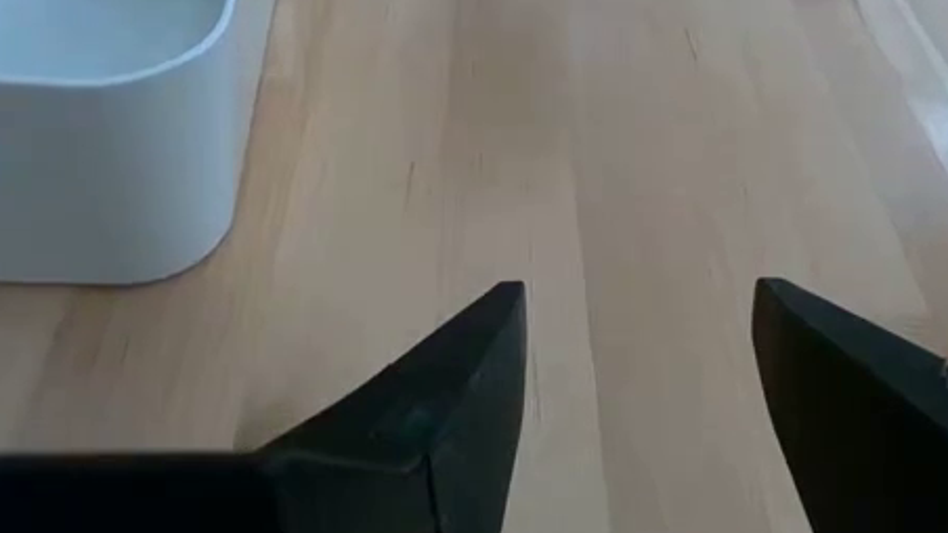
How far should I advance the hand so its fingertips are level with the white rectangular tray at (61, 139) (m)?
0.035 m.
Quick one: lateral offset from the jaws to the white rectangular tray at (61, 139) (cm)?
Left: 11.1 cm.
